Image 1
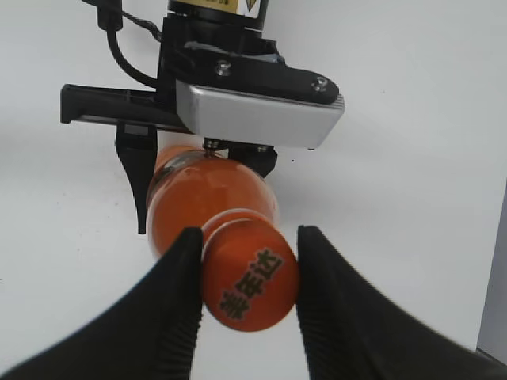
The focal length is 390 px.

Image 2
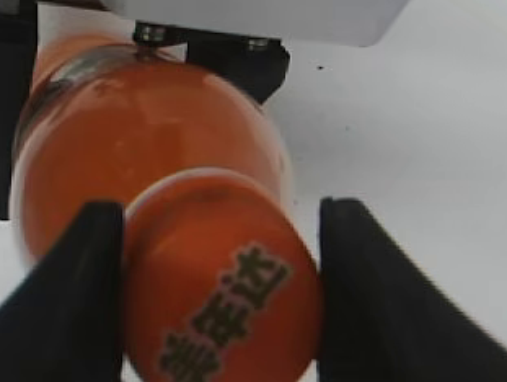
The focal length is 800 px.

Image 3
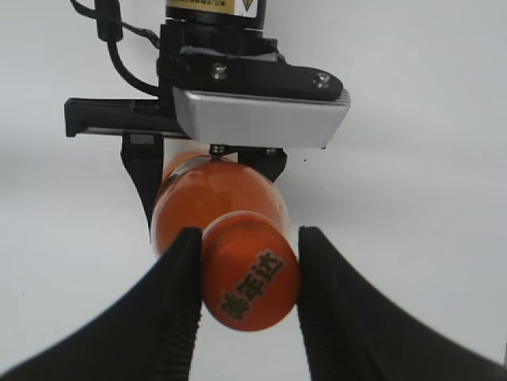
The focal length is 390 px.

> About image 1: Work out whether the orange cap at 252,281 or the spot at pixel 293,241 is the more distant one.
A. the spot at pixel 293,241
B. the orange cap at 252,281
A
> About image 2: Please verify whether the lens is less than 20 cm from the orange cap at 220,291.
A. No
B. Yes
B
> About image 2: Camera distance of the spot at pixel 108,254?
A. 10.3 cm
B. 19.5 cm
A
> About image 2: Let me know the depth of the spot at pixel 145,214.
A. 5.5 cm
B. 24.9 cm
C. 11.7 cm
C
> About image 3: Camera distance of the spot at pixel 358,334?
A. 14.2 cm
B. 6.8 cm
B
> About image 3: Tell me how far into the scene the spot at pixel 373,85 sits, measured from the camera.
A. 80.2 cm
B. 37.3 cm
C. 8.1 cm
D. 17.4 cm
B
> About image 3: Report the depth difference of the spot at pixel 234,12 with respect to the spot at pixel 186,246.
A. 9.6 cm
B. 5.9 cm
A
